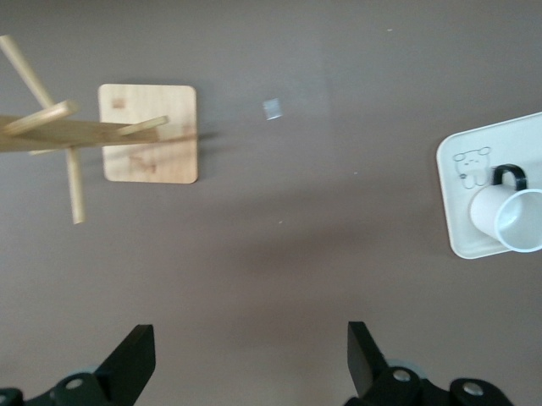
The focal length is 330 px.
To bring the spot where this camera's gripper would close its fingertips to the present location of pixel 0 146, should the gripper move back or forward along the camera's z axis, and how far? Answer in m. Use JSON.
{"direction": "forward", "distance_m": 0.085}

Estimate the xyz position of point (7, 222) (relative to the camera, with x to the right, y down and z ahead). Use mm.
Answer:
(-498, 30, 608)

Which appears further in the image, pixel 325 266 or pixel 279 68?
pixel 325 266

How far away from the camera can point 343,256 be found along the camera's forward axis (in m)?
0.585

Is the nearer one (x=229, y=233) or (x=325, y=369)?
(x=229, y=233)

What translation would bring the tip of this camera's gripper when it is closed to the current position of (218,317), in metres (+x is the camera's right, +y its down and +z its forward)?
(-0.095, 0.149, 0.459)

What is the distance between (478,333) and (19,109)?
0.914 meters

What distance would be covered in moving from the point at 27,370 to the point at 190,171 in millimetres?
552

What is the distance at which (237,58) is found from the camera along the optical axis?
52.7 cm

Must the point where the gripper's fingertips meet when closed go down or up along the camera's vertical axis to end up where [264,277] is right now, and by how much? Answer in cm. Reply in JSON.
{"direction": "down", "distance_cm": 6.8}

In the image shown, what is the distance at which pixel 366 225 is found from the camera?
57.2cm

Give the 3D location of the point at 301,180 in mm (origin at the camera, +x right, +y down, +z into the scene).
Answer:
(47, -45, 562)

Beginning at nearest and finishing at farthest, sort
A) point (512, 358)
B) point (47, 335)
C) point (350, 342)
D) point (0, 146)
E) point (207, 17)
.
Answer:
point (350, 342) → point (0, 146) → point (207, 17) → point (512, 358) → point (47, 335)

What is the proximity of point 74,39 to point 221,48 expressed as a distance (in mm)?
246

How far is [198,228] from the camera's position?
590 millimetres

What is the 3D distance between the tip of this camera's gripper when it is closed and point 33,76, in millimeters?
326

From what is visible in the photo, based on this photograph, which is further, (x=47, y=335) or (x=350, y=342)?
(x=47, y=335)

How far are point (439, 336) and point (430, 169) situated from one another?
31.3 cm

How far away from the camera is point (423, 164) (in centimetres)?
54.6

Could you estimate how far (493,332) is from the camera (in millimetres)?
600

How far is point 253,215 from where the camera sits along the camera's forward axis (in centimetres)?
57.9

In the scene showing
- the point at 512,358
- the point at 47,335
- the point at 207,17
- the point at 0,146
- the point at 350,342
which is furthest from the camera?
the point at 47,335

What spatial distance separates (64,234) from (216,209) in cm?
29.3

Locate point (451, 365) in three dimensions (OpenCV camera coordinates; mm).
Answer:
(339, 303, 618)

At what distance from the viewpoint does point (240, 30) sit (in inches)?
20.42

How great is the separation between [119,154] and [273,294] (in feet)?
1.216

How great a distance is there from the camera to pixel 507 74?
0.511m
